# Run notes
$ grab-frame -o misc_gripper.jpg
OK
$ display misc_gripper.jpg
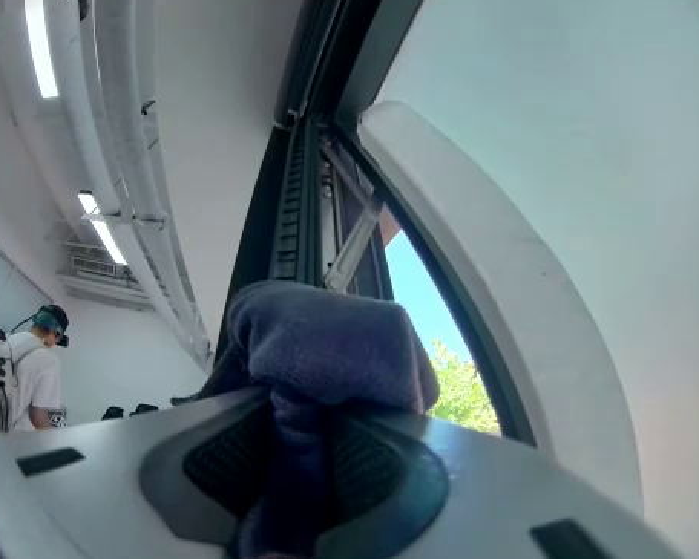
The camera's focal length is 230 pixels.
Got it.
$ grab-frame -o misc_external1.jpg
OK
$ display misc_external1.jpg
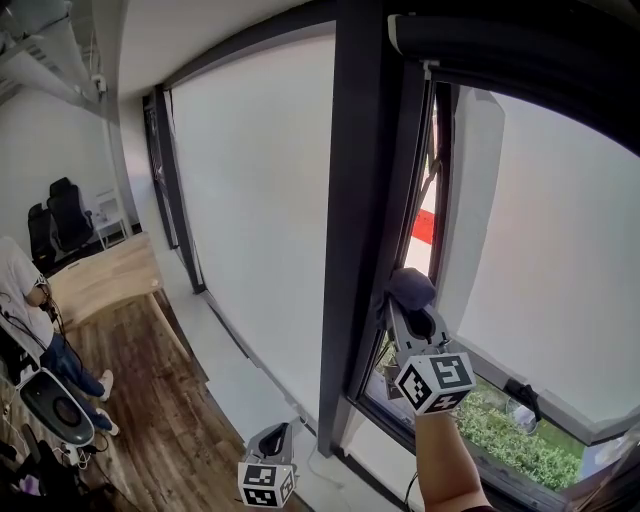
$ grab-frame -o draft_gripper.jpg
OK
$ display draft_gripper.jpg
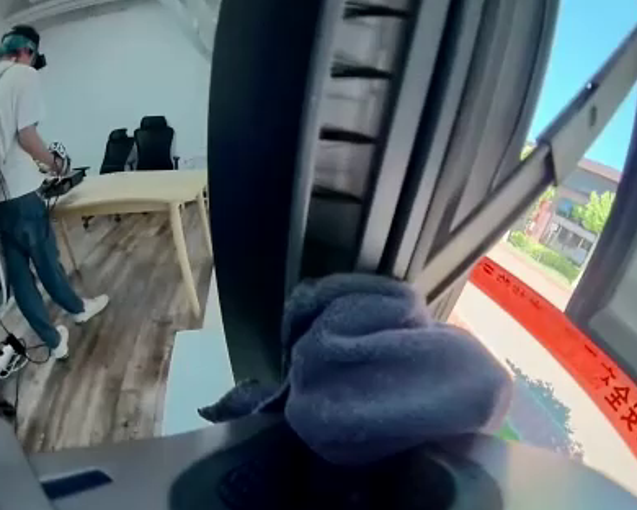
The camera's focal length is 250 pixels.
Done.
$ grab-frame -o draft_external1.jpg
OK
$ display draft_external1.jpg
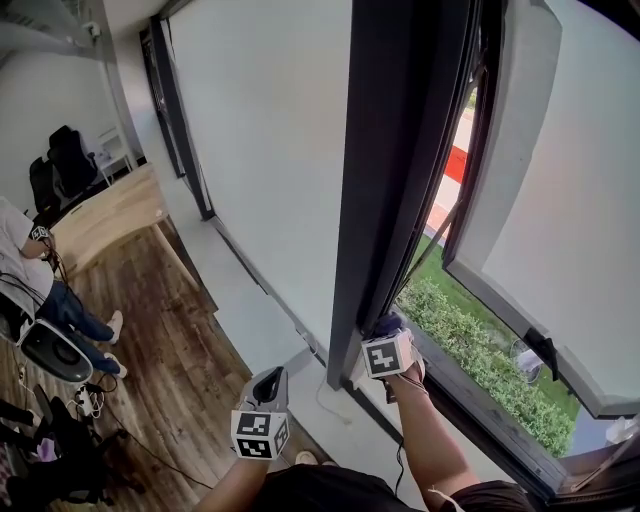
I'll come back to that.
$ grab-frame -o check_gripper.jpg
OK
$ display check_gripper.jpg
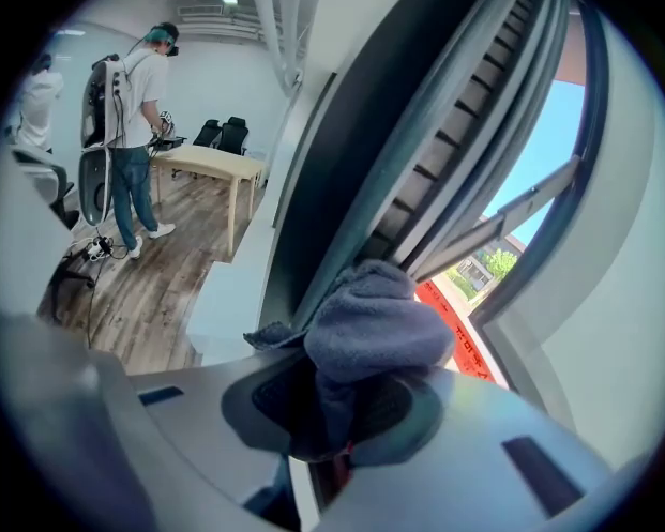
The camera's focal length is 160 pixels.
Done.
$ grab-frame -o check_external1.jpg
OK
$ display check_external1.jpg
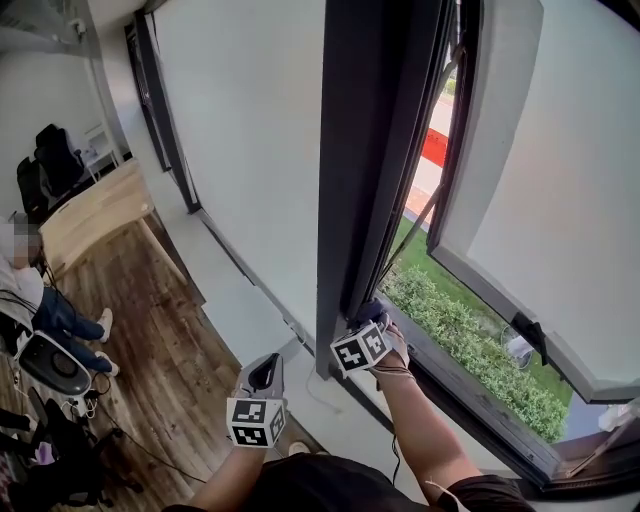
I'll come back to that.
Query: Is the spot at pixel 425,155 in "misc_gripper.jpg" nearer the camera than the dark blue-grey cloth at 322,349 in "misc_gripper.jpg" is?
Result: No
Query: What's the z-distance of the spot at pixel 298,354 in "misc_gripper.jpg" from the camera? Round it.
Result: I'd say 3 in.
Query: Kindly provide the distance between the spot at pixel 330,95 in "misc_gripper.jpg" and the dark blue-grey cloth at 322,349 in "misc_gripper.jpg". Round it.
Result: I get 13 in.
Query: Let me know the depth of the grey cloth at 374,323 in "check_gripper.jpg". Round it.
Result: Looks like 3 in.
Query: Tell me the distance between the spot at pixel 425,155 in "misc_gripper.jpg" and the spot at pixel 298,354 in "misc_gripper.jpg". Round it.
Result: roughly 10 in
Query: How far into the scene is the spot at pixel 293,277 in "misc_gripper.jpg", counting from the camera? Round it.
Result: Maybe 6 in.
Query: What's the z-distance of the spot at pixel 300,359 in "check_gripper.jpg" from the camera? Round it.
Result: About 3 in.
